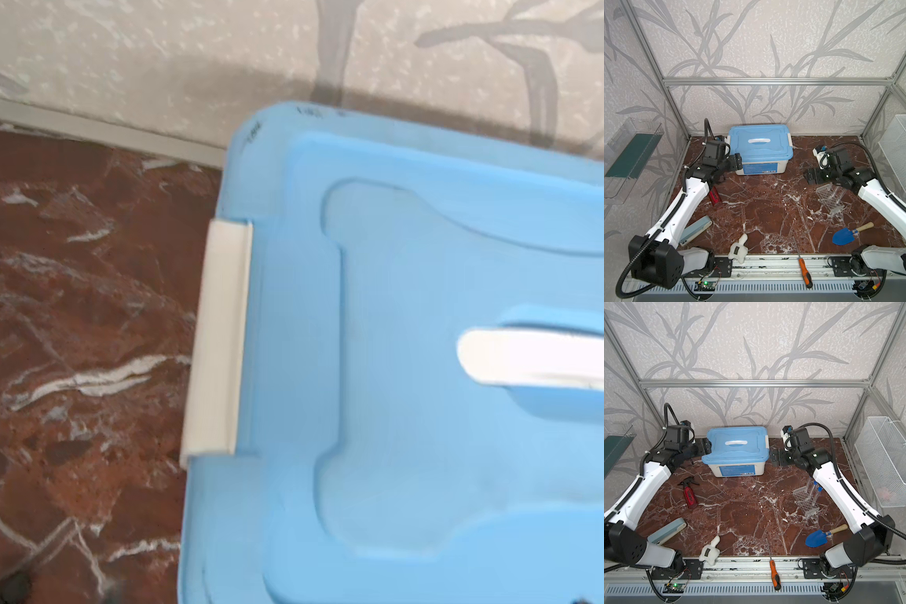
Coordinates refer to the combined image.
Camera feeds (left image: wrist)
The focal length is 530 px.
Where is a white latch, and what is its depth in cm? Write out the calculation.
Pixel: (218, 344)
Edge pixels: (207, 455), (234, 222)
Size in the image = sqrt((234 - 207)^2 + (455 - 222)^2) = 235 px
True size ≈ 9.3 cm
Distance from the camera = focal length * true size / size in the image = 530 * 9.3 / 235 = 21.0 cm
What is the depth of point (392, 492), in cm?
20.1
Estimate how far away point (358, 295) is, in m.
0.231
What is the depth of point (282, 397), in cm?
20.5
